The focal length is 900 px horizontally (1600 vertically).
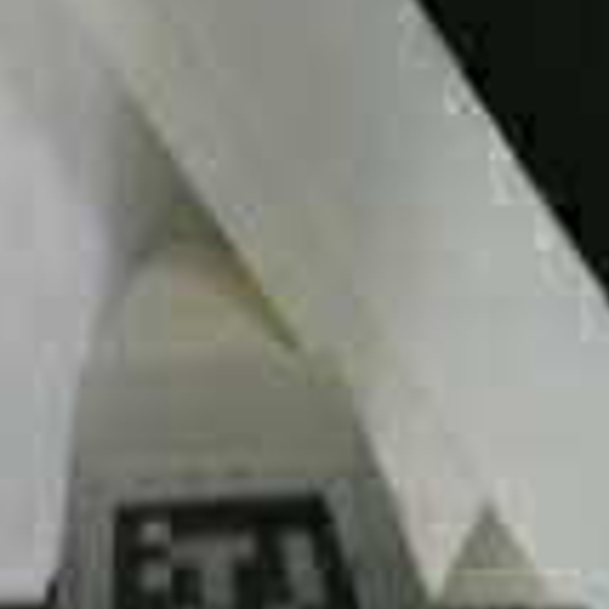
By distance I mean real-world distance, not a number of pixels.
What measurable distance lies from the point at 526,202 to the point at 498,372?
12mm

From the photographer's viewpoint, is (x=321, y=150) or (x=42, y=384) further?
(x=42, y=384)

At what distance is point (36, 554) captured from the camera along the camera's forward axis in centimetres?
13.6

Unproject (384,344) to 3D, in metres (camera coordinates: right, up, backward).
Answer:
(0.010, -0.003, -0.114)

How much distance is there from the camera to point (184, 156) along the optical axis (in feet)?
0.35

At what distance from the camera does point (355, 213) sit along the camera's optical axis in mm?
111

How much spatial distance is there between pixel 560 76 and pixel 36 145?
7.9cm

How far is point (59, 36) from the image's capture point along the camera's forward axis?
0.13m

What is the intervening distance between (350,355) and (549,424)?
25 mm

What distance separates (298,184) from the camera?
0.11 meters

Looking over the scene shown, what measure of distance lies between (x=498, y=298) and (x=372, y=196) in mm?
17

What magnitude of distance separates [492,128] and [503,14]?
0.100ft

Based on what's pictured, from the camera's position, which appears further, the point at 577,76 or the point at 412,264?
the point at 577,76

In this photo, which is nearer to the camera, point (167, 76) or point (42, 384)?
point (167, 76)

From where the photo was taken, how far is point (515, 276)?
11.5 centimetres

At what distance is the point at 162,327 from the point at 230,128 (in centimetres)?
2.0

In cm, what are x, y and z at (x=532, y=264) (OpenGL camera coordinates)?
(2.7, 0.3, -11.5)

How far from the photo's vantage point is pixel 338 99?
10.9cm

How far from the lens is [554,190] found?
0.14 meters

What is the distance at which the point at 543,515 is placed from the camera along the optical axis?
0.12 meters

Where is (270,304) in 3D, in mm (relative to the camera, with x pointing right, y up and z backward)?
(-4, 0, -119)
